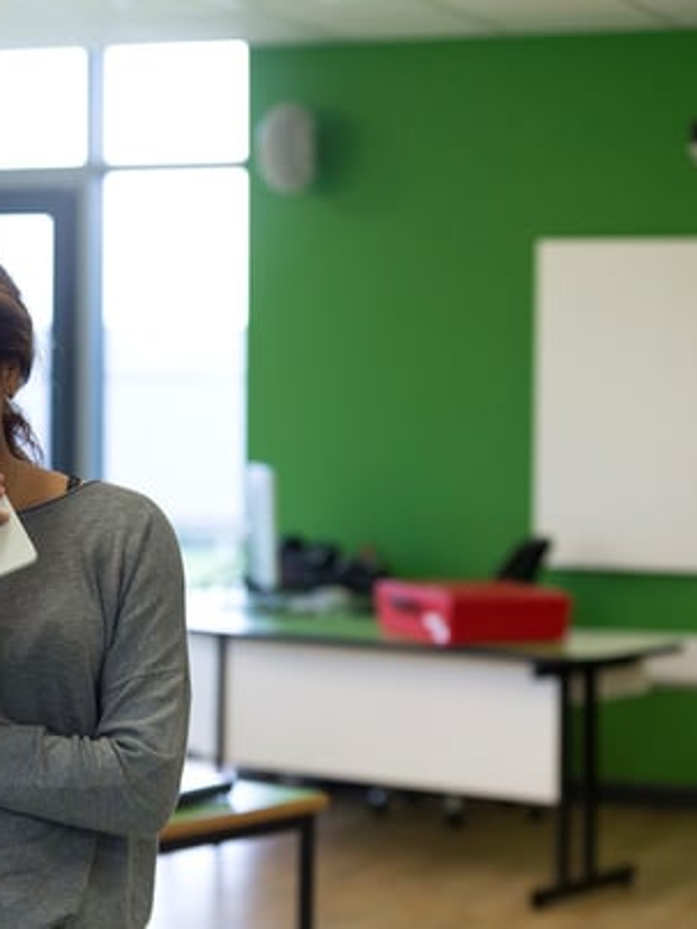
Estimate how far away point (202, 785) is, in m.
3.622
